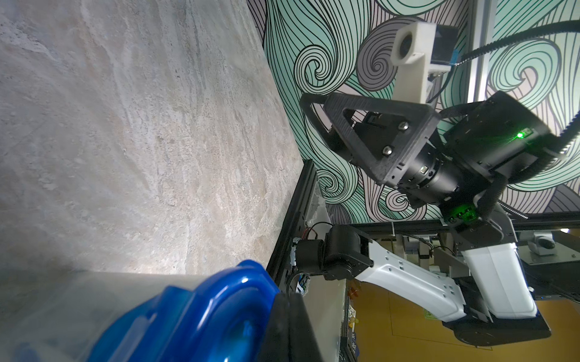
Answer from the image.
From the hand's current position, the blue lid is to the left.
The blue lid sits 74 mm from the camera.
